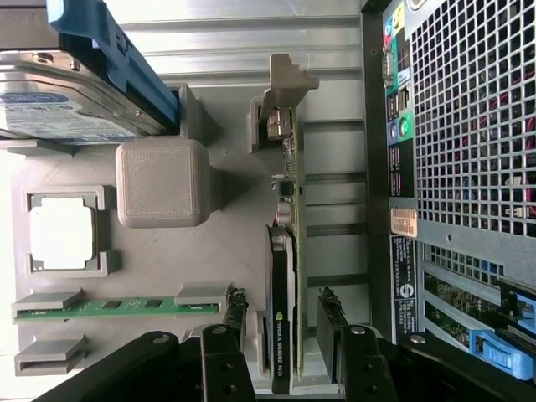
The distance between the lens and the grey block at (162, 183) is 10.6 centimetres.
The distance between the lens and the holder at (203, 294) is 23.1 centimetres.
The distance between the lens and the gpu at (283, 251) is 17.3 centimetres.
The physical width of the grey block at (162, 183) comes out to 3.0 centimetres.
